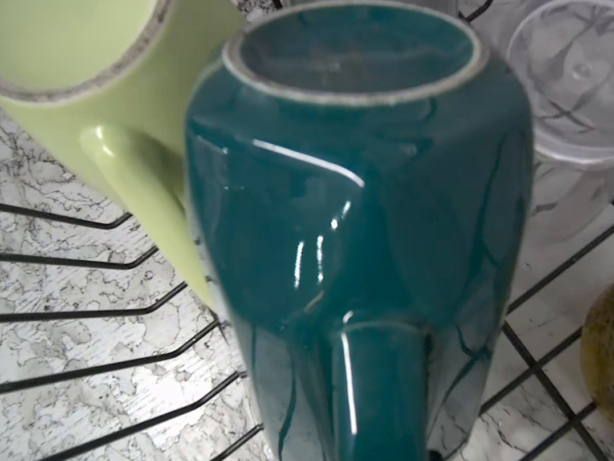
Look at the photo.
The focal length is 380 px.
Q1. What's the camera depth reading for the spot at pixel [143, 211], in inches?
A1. Roughly 4.4 in from the viewpoint.

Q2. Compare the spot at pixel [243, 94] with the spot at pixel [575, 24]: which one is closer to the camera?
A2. the spot at pixel [243, 94]

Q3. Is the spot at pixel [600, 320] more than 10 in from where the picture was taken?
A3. no

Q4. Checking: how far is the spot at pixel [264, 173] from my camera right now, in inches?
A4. That's 2.6 in.

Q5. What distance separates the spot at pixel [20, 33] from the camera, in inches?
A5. Roughly 4.6 in from the viewpoint.

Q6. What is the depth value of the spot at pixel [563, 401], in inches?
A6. The depth is 6.3 in.

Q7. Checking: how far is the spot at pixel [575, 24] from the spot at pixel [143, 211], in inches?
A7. About 5.3 in.

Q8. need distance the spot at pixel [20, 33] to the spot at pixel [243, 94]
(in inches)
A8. My estimate is 3.0 in.

